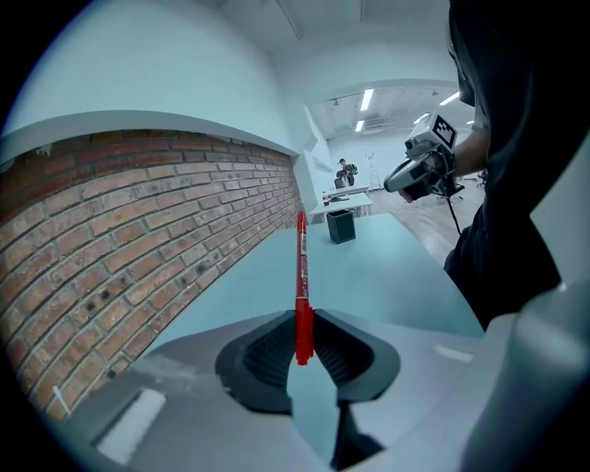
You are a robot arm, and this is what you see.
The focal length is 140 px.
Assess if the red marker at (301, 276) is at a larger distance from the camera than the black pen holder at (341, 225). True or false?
false
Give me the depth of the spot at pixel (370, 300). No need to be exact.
0.27 m
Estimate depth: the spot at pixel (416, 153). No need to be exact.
0.20 m
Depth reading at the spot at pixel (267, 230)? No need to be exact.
0.97 m
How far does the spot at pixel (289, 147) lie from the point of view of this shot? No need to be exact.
1.20 m
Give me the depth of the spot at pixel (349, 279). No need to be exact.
0.35 m
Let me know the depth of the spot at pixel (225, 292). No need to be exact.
0.44 m
